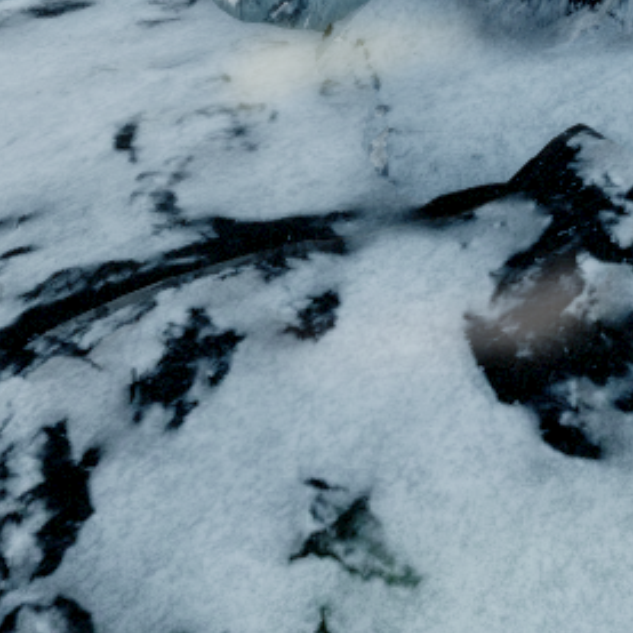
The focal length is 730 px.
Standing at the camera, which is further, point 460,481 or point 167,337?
point 167,337

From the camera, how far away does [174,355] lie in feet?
15.0

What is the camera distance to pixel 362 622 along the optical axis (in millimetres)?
3470

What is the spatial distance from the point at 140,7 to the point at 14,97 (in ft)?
9.96

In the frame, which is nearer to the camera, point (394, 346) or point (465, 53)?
point (394, 346)

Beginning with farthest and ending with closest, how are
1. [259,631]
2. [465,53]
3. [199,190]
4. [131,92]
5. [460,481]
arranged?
[131,92] > [465,53] > [199,190] > [460,481] > [259,631]

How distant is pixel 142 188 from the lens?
6686mm

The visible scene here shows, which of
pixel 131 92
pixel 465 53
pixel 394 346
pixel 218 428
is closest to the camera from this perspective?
pixel 218 428

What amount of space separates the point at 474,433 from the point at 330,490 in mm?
799

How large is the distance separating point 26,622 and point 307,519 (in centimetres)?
126

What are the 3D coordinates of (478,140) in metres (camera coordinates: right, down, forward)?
(1.39, -1.51, 5.98)

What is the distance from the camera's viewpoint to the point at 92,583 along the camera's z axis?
3.71m

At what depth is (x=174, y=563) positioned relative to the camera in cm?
373

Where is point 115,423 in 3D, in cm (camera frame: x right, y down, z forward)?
(-106, 53, 427)

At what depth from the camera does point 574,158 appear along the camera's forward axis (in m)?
5.22

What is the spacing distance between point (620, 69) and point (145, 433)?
4.59 meters

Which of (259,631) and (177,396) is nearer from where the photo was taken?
(259,631)

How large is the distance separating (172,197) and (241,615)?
386cm

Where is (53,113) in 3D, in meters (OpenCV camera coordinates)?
(-3.09, -2.46, 8.68)

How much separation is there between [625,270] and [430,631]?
90.4 inches

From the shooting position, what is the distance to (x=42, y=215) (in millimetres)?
6662

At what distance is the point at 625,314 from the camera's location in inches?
163

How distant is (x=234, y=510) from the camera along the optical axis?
12.7 ft
